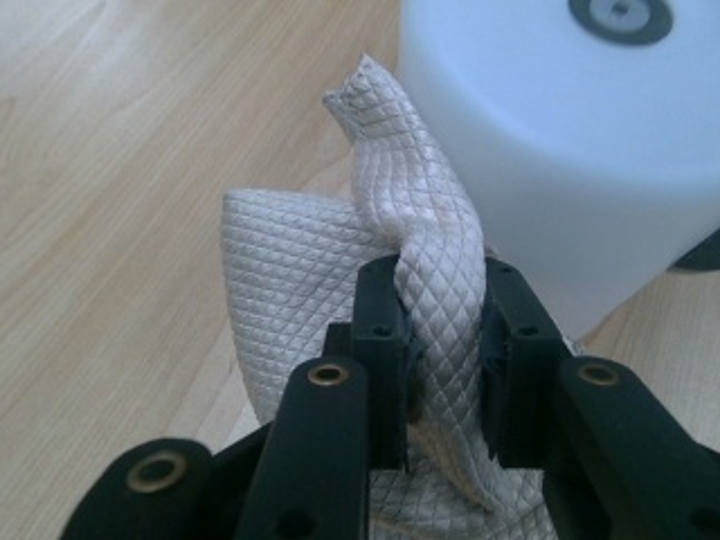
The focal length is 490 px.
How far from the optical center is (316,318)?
11.8 centimetres

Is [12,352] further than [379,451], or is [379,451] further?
[12,352]

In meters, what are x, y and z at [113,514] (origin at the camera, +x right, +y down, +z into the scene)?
(-0.026, 0.026, 0.053)

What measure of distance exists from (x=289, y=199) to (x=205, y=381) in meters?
0.089

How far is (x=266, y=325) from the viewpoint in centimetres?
12.3

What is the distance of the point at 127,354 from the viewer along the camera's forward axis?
0.189 m

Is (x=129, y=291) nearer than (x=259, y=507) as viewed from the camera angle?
No

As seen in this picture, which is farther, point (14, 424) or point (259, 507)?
point (14, 424)

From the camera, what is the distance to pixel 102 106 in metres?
0.237

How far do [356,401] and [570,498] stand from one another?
0.033m

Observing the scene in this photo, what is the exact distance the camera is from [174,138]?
0.748 ft

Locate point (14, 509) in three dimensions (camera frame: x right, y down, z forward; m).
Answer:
(-0.116, 0.081, 0.170)

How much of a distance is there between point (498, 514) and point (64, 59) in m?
0.279

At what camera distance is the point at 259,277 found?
12.6 cm

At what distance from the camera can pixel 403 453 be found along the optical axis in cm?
7.9

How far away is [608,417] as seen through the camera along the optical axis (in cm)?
6.0

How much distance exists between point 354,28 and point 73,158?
0.488 ft
